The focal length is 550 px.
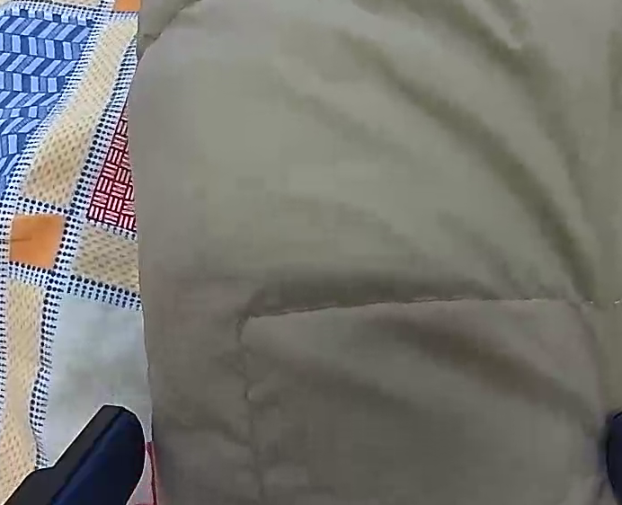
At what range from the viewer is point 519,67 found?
0.10 meters

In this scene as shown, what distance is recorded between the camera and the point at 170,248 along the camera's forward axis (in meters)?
0.10

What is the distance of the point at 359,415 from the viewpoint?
0.08m

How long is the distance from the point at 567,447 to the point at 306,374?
1.95 inches

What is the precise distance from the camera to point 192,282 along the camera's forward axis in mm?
94

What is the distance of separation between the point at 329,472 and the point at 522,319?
4.1 centimetres

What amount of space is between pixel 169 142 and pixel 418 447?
0.07 meters

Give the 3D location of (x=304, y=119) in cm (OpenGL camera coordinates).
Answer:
(-0.1, 2.3, -9.5)

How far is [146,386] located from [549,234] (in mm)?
133

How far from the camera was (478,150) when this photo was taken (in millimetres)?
94

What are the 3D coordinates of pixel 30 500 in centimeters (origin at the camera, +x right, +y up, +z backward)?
(-4.7, -4.0, -7.7)

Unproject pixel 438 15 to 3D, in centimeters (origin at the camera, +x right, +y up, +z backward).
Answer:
(2.3, 4.5, -9.7)

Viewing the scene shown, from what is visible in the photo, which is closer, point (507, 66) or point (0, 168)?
point (507, 66)

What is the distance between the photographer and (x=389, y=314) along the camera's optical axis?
8.5cm

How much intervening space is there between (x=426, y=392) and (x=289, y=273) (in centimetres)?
2.9

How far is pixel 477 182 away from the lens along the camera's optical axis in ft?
0.30

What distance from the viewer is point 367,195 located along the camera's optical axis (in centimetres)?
9.1

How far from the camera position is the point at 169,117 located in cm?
10.4

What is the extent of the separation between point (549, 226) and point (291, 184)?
47mm

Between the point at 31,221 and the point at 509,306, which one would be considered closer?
the point at 509,306

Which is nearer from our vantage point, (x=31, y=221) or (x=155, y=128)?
(x=155, y=128)
